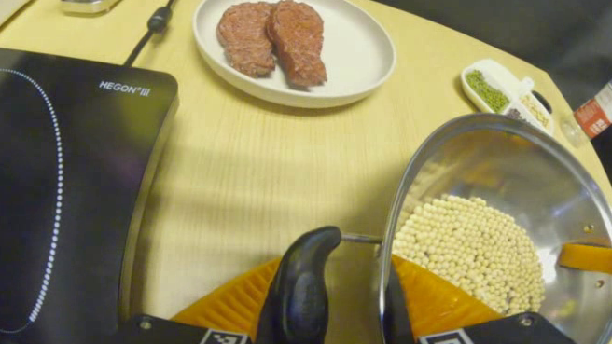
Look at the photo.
For the white plate @ (x=358, y=54) and pixel (x=260, y=283), which is farther from the camera?
=> The white plate @ (x=358, y=54)
Tell me how far into the scene the steel pot @ (x=517, y=171) sits, measured from the camera.
=> ~23.7 centimeters
Tell me how far into the scene pixel (x=380, y=116) sits, measured from the camera.
=> ~28.5 centimeters
How far from the camera would you say pixel (x=165, y=156) is?
=> ~20.8 centimeters
Is pixel (x=447, y=45) further back in the scene than pixel (x=301, y=280)? True or false?
=> True
Distance, the steel pot @ (x=517, y=171) to the white plate @ (x=358, y=54)?
=> ~22.7 centimeters
What is the distance between the camera and pixel (x=298, y=187)?
=> ~22.6 centimeters
Pixel (x=447, y=45) to pixel (x=119, y=251), how far?
=> ~52.4 centimeters
